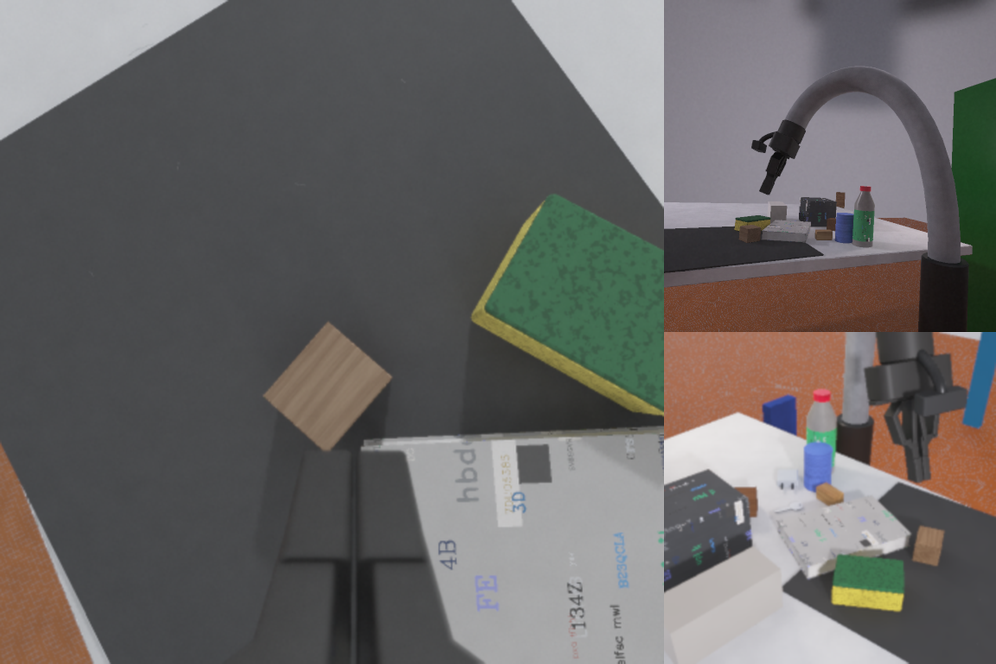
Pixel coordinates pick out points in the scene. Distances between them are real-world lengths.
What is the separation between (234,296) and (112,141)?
0.109 meters

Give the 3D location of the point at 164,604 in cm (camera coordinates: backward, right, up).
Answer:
(-23.0, -8.1, -13.1)

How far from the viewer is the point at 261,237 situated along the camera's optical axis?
24.3 centimetres

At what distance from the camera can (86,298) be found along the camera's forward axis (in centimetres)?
25.1

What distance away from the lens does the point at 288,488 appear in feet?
0.750

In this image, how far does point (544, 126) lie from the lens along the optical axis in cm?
23.1

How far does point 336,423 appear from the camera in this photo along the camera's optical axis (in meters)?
0.195

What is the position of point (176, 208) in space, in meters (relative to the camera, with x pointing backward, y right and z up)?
(-0.250, -0.081, 0.065)

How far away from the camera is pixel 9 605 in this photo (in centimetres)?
101.7

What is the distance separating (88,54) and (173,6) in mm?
55

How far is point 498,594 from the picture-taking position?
7.50 inches

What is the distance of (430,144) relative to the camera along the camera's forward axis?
0.779ft

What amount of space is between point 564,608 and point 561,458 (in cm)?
6.0

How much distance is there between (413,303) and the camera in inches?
9.06

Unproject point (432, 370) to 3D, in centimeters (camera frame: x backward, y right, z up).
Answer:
(-22.6, 4.9, -1.9)
